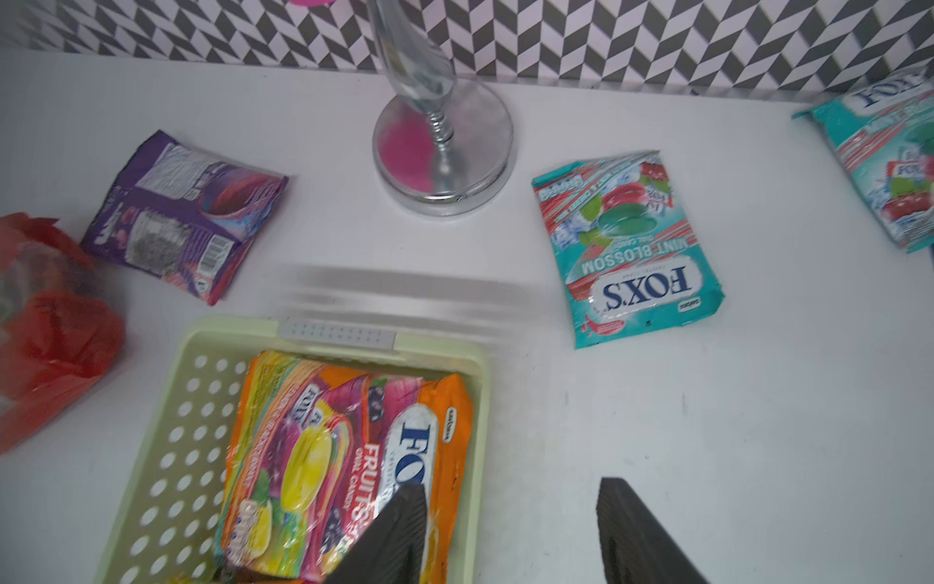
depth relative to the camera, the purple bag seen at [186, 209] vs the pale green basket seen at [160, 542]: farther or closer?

farther

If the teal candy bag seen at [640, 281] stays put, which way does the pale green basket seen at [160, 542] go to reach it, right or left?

right

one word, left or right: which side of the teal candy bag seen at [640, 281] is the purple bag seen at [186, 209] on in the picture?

left

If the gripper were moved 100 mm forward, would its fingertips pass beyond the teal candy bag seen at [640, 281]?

no

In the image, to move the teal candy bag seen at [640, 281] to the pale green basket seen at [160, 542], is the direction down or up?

down

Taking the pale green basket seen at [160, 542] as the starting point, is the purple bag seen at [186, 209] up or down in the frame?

up

